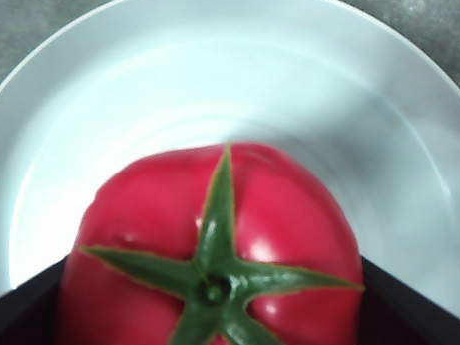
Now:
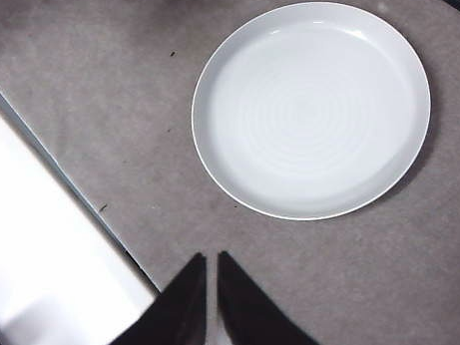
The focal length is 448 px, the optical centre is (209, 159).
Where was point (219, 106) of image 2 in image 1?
[16, 225]
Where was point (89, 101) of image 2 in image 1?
out of view
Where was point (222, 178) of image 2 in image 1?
out of view
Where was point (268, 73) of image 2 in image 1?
[135, 150]
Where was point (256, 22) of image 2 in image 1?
[101, 17]
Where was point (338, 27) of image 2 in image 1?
[305, 47]
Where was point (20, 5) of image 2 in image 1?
out of view
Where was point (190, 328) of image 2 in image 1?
on the gripper
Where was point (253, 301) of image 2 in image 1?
on the gripper
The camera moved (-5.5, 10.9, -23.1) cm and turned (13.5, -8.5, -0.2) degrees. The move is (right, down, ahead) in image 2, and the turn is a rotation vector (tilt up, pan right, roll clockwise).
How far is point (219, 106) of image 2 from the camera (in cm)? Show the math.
Match in image 1: (16, 225)
Lens distortion: small
Without the rotation = (16, 225) rotated by (-13.5, 8.5, 0.2) degrees = (81, 332)
Shift in y = 332 − 106 = 226 px
Pixels from centre = 332 − 159 = 173 px
Depth = (focal length × move down − pixels from centre × move ahead) / shift = (448 × 10.9 − 173 × (-23.1)) / 226 = (4883.2 − (-3996.3)) / 226 = 8879.5 / 226 = 39.3 cm
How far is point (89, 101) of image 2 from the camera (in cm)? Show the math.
Match in image 1: out of view, so can't triangulate
Estimated depth ≈ 44.2 cm
